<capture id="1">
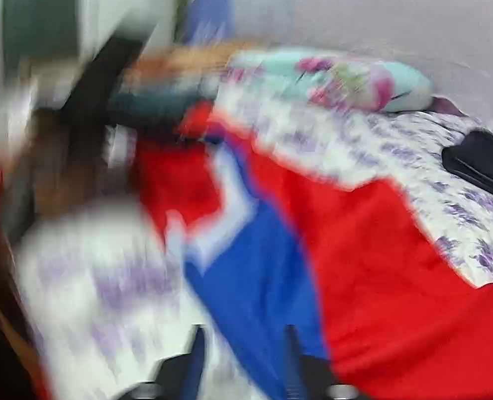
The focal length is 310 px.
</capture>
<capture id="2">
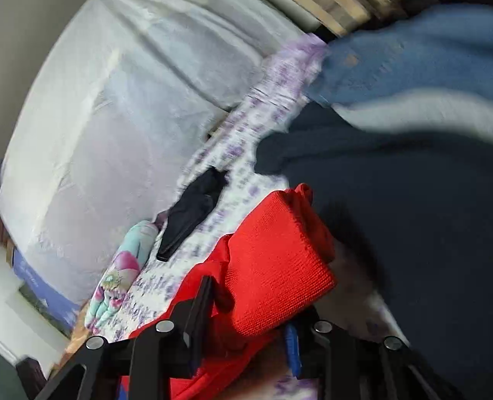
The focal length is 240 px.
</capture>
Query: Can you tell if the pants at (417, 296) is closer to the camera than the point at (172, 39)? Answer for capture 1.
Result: yes
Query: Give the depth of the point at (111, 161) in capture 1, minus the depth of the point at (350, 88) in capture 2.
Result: 3.6 in
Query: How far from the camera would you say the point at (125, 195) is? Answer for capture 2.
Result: approximately 38.9 in
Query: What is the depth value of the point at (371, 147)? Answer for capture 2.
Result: approximately 6.1 in
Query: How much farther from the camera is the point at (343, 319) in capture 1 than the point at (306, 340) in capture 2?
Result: 3.2 in
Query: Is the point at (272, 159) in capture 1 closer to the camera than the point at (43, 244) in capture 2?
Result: yes
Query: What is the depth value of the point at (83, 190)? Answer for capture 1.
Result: approximately 9.5 in
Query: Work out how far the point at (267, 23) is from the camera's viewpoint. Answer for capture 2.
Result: approximately 28.5 in
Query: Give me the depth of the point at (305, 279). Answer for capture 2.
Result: approximately 3.1 in
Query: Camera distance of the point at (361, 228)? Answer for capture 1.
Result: approximately 8.2 in
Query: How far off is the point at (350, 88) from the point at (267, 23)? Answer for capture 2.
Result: approximately 29.3 in
